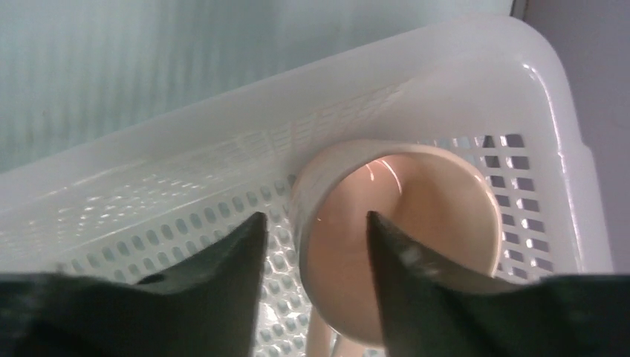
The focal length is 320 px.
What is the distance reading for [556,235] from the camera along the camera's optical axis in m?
0.131

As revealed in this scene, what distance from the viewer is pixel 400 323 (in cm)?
10.6

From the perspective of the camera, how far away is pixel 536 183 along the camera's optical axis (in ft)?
0.421

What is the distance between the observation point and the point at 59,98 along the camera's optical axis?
18.4 cm

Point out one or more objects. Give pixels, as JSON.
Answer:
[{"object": "white basket", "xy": [223, 149]}]

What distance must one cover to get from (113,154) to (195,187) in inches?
3.59

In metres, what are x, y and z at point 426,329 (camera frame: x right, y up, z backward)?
(0.027, -0.038, -0.080)

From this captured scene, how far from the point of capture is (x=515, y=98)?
12.0cm

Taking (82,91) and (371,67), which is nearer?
(371,67)

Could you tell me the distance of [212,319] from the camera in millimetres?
84

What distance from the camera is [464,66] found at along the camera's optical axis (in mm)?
112

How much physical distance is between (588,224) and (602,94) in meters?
0.124

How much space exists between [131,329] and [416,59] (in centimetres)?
10.5

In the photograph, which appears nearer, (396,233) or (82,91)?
(396,233)

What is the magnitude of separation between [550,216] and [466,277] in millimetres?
83

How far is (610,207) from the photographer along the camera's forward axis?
192 millimetres

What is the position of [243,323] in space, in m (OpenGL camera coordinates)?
(-0.027, -0.052, -0.114)

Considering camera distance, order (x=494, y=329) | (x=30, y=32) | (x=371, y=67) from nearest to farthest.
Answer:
(x=494, y=329)
(x=371, y=67)
(x=30, y=32)
